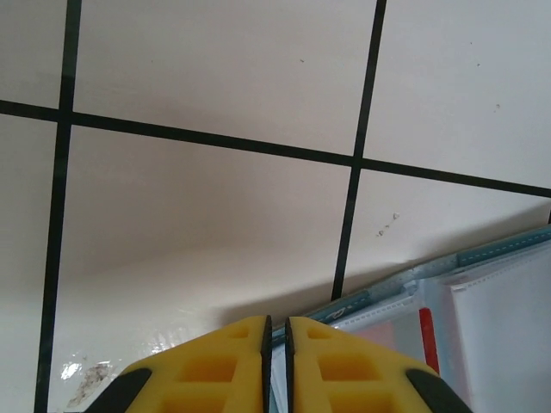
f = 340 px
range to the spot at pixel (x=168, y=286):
118 mm.
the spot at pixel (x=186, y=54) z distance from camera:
111 mm.
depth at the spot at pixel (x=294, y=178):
124 mm.
